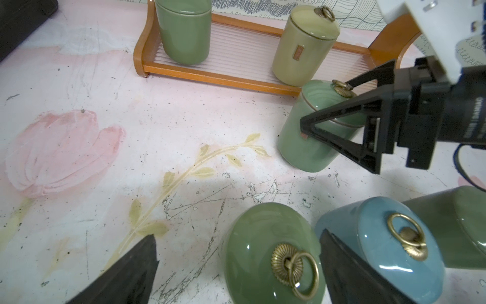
> Determine how far the end effector tips are from the sage canister at (311, 31). I need it in centimeters.
26.2 cm.
> What move in the gripper's own frame would carry the fingertips to the green jar at (184, 16) in centimeters?
Left by 6.9 cm, up by 13.0 cm, forward by 20.2 cm.
> From the fingertips, how would one move along the gripper's axes to arrive at the tabletop green canister at (270, 246) in centimeters?
Right by 2.1 cm, down by 1.8 cm, forward by 1.2 cm.
